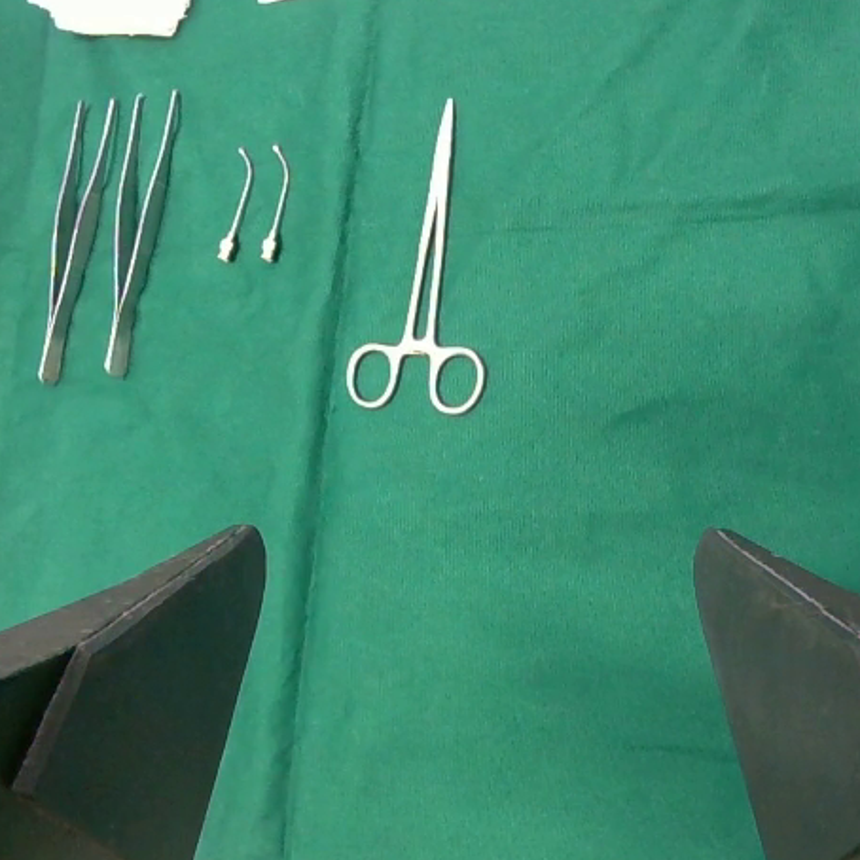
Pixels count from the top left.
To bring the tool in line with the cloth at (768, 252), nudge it right.
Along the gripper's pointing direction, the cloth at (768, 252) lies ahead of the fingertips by 13.0 centimetres.
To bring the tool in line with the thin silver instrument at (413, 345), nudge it left.
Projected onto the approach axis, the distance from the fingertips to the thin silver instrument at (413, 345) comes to 13.3 centimetres.
